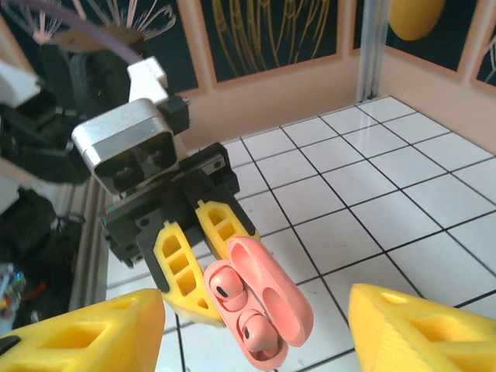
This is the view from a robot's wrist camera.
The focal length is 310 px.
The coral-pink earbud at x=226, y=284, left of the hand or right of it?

left

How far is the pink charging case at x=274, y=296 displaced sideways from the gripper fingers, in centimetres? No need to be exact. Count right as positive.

1

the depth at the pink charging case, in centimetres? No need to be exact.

15

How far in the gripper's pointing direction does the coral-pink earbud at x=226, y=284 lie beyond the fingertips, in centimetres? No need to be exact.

5

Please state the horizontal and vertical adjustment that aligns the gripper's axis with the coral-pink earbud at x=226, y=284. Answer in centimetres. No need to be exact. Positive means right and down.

(-1, 4)

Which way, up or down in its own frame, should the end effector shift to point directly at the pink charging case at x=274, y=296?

down

